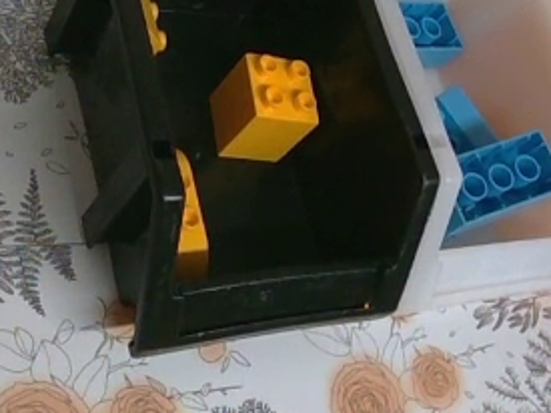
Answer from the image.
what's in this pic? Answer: A black bin with yellow toy bricks in it, next to a white bin holding blue bricks, on a floral-patterned surface.
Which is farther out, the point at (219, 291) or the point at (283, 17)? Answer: the point at (283, 17)
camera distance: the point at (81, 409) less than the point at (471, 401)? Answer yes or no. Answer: yes
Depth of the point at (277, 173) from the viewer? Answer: 37.1 centimetres
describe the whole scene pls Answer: Two open bins sit side by side on a white surface printed with peach flowers and grey fern-like leaves. The black one holds a few yellow toy bricks, and the white one on the right, partly cut off by the frame, holds blue bricks.
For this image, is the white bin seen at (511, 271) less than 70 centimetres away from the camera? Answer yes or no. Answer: yes
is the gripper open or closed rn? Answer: Can't tell, no gripper fingers are visible in this photo.
